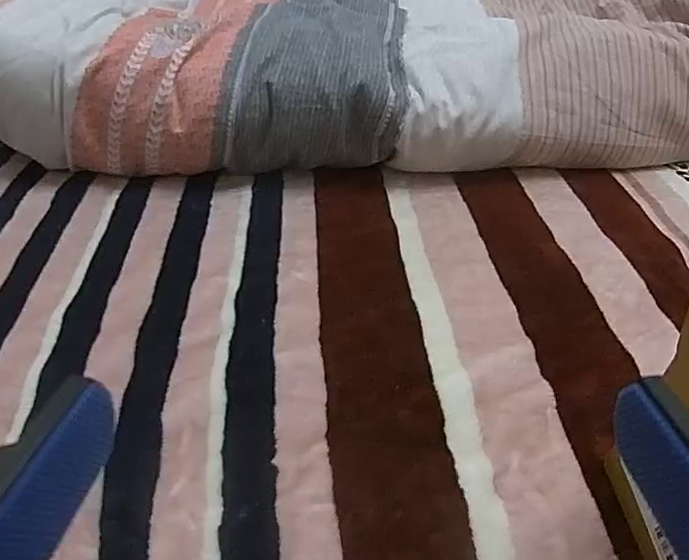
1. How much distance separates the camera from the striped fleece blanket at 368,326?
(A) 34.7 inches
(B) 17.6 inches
(B)
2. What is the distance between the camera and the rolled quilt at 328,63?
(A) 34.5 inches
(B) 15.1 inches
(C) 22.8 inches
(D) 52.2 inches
(C)
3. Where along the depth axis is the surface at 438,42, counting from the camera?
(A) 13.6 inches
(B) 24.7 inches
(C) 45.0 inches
(B)
